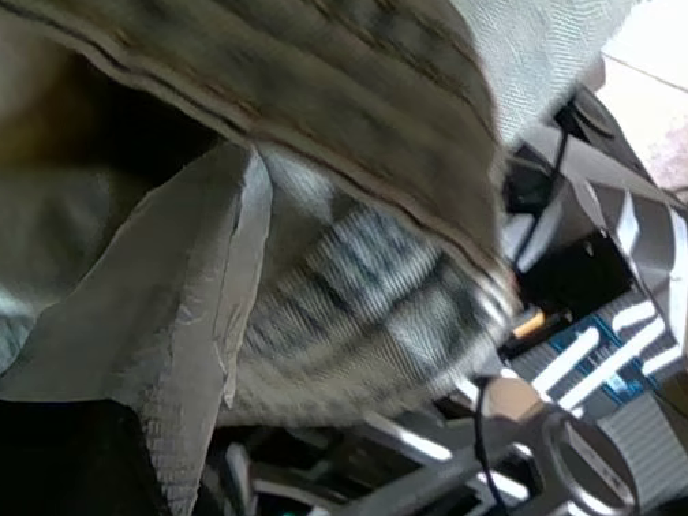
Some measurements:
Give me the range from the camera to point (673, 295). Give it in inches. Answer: The distance from the camera to point (673, 295) is 26.1 inches.
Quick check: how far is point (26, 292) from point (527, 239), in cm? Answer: The actual distance between point (26, 292) and point (527, 239) is close to 40.6 centimetres.
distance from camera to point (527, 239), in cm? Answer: Point (527, 239) has a depth from the camera of 57.9 centimetres.
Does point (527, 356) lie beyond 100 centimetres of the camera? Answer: no
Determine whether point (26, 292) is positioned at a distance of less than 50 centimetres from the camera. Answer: yes
